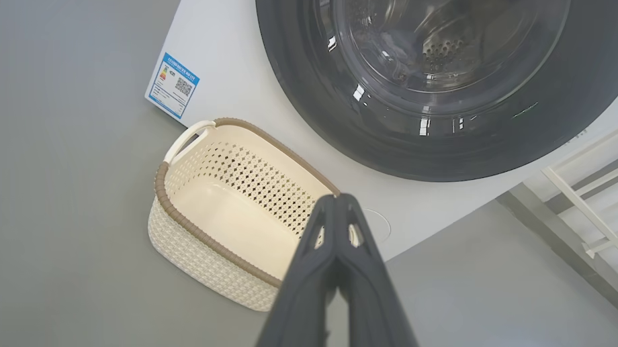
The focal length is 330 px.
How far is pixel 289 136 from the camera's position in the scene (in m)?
0.535

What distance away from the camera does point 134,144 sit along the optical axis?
0.540 m

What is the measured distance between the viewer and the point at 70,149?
483mm

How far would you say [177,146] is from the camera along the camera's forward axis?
41.7 centimetres

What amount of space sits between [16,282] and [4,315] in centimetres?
3.4

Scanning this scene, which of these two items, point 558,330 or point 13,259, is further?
point 558,330

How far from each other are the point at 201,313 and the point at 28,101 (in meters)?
0.381

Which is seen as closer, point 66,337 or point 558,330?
point 66,337

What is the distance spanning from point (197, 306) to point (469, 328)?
61.7 centimetres

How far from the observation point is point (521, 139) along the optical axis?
397 mm

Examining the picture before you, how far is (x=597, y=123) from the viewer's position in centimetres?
38.8

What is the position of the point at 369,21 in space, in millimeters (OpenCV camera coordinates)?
(83, -208, 429)

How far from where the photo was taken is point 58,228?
42.5cm

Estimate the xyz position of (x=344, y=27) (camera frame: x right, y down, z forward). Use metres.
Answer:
(0.048, -0.198, 0.429)

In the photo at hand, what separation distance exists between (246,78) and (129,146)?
0.213 metres

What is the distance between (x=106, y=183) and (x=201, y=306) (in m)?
0.213

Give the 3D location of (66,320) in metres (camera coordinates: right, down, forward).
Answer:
(-0.254, 0.154, 0.380)

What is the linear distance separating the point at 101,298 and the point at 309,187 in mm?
305

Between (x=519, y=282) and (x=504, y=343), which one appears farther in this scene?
(x=519, y=282)

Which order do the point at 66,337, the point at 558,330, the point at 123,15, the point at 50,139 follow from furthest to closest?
1. the point at 558,330
2. the point at 123,15
3. the point at 50,139
4. the point at 66,337

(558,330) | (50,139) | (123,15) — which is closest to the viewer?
(50,139)

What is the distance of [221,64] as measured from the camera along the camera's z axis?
0.488 m

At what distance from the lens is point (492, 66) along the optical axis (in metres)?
0.404
